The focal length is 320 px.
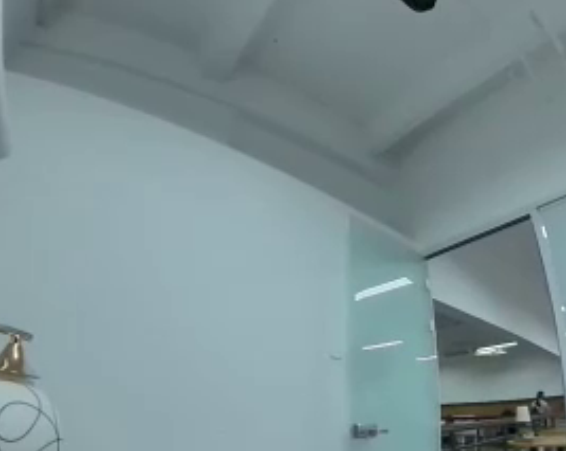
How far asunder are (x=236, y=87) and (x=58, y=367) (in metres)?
2.139

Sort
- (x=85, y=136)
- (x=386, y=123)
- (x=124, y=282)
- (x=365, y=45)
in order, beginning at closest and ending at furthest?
(x=124, y=282) → (x=85, y=136) → (x=365, y=45) → (x=386, y=123)

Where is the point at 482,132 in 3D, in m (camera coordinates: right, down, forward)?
(1.616, -0.851, 2.460)

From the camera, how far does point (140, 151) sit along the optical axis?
5.262ft

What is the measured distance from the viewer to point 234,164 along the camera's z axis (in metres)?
1.887

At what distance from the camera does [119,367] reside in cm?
106.3

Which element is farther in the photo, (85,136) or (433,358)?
(433,358)

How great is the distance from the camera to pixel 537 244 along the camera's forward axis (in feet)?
5.794

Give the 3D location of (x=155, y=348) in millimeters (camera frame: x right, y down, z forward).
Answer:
(-520, 471, 1171)

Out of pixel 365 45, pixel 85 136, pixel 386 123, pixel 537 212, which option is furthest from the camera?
pixel 386 123

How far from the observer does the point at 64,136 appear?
1.427 meters

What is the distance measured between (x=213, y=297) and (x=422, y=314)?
1570mm

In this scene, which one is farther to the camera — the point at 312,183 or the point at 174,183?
the point at 312,183

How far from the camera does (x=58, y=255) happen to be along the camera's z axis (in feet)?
3.796

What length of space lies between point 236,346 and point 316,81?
219.7cm

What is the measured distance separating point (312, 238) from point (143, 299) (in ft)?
3.428

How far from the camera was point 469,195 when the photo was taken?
2.334 metres

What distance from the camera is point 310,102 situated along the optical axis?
281.3cm

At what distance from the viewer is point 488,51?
83.37 inches

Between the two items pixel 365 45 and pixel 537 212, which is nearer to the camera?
pixel 537 212

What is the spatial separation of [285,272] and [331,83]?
175.2 centimetres

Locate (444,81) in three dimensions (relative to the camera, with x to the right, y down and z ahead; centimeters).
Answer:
(122.4, -118.8, 238.0)

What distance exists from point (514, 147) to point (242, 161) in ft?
6.504
